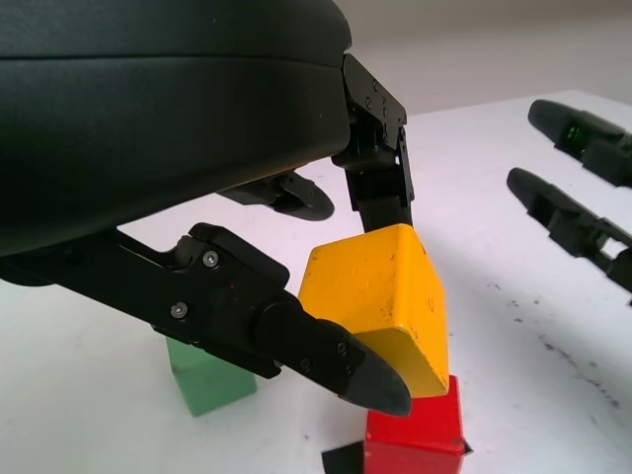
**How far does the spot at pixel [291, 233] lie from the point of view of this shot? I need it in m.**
0.388m

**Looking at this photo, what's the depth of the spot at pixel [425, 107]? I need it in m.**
0.663m

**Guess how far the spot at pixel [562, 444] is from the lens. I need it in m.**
0.216m

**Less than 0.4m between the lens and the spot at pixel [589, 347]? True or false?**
true

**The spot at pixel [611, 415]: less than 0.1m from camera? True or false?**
false

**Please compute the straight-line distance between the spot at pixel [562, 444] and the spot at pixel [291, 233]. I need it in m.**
0.265m

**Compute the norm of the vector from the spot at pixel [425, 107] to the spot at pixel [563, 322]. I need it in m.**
0.473m

